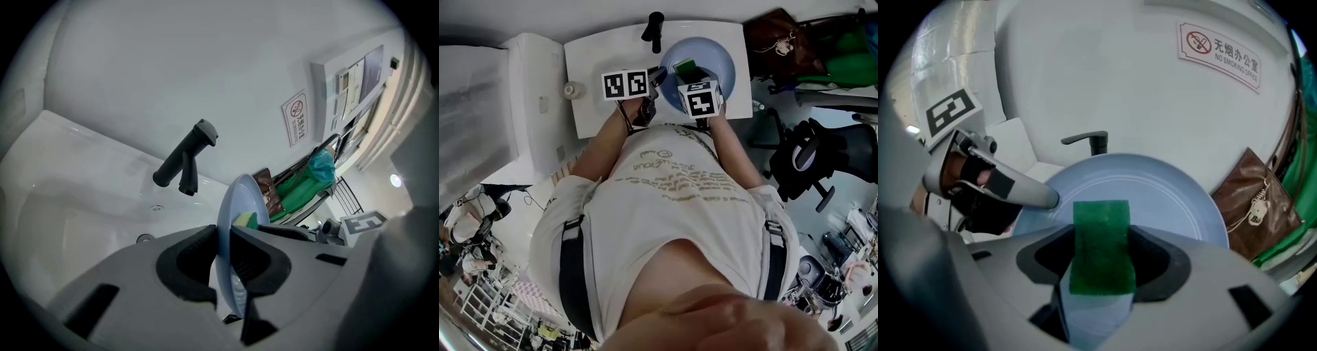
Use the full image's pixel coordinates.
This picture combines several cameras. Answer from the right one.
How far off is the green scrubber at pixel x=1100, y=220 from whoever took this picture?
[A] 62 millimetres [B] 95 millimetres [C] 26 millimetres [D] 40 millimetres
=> [B] 95 millimetres
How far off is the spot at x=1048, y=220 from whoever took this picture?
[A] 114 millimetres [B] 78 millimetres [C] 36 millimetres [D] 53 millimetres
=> [A] 114 millimetres
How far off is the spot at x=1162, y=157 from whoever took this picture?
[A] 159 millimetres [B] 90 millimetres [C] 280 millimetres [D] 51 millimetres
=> [C] 280 millimetres
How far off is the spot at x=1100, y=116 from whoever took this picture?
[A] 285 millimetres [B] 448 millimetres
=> [A] 285 millimetres
